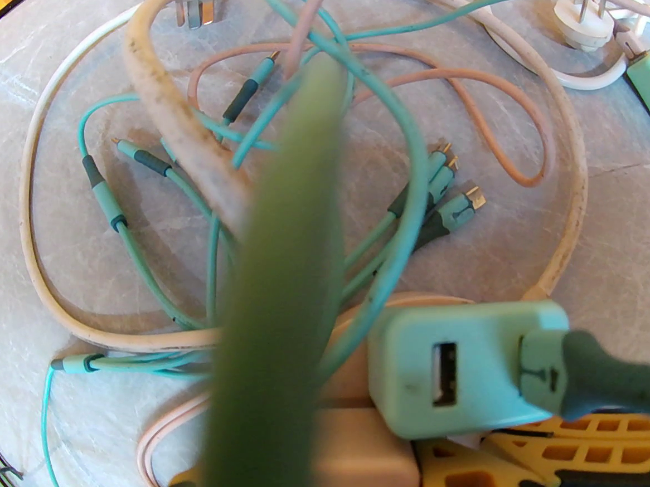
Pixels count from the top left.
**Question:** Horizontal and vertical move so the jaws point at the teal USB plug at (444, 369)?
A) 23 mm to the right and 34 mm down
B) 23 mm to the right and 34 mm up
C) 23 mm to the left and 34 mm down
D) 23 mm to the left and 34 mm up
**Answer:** B) 23 mm to the right and 34 mm up

